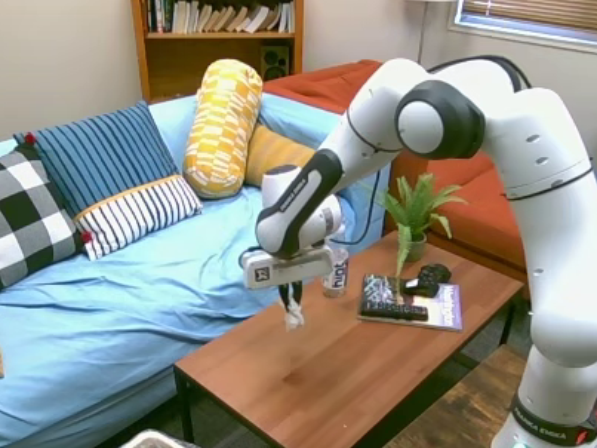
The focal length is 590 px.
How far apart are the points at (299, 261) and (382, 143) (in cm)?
40.7
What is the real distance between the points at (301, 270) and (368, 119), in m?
0.441
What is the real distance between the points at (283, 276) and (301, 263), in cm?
4.8
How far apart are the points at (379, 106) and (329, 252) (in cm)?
43.4
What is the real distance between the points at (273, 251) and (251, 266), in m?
0.161
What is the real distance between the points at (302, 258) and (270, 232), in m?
0.212
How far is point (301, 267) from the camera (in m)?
1.270
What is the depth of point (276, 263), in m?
1.247
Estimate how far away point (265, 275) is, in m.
1.254
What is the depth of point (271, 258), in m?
1.239
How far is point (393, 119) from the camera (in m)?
0.878
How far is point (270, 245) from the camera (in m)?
1.076
